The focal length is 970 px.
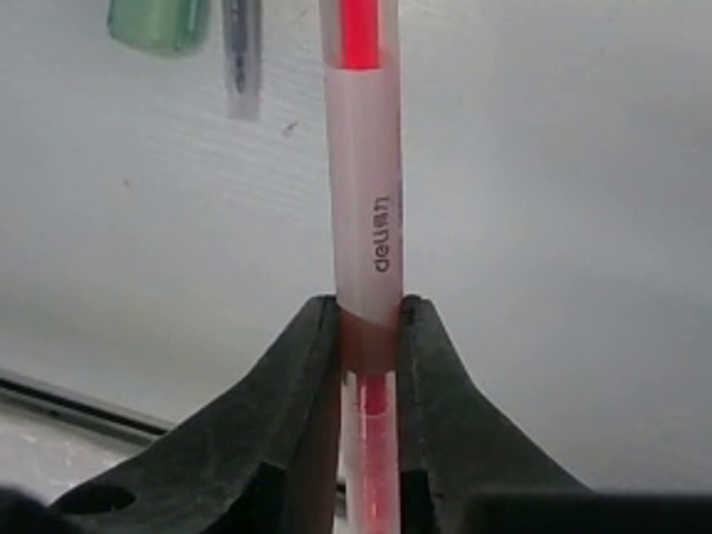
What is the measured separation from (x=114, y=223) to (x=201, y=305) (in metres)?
0.039

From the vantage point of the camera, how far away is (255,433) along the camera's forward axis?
0.310ft

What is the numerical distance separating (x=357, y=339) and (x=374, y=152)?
26 millimetres

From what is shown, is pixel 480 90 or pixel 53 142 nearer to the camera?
pixel 480 90

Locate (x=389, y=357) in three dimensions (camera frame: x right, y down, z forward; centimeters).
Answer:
(0.4, 1.1, 11.7)

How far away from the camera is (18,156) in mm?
324

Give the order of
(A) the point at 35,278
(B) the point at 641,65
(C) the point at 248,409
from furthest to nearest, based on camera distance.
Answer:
(A) the point at 35,278 > (B) the point at 641,65 > (C) the point at 248,409

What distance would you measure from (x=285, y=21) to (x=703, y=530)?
282 mm

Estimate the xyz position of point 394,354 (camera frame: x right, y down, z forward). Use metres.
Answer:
(0.005, 0.010, 0.118)

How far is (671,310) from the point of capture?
30.1cm

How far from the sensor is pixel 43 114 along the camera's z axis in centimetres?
32.0

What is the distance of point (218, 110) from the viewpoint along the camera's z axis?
0.310 metres

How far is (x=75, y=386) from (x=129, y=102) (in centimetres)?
9.9

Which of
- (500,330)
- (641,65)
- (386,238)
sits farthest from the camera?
(500,330)

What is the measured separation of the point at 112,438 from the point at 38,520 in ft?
1.024

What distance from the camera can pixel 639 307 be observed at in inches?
11.89

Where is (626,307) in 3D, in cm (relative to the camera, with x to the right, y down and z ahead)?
(8.5, 1.3, 30.3)

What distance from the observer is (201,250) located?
0.321m

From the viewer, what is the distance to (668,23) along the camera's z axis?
0.926 ft

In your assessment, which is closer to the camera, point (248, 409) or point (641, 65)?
point (248, 409)

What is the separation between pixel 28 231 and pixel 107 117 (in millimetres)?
48

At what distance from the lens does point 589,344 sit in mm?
307

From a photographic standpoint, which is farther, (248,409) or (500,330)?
(500,330)
